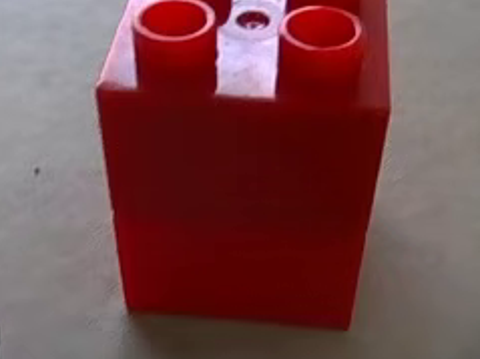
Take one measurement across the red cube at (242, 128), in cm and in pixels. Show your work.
True span ≈ 3.1 cm
Endpoints: (99, 120), (383, 137)
Span in pixels = sqrt((383 - 99)^2 + (137 - 120)^2) = 285 px
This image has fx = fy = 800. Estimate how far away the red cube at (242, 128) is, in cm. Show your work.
Depth = focal length * true span / span in pixels = 800 * 3.1 / 285 = 8.7 cm
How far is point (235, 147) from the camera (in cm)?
8.9
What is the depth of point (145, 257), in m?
0.103
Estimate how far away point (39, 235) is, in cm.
12.0
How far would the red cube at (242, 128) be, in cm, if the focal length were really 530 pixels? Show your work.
Depth = focal length * true span / span in pixels = 530 * 3.1 / 285 = 5.8 cm
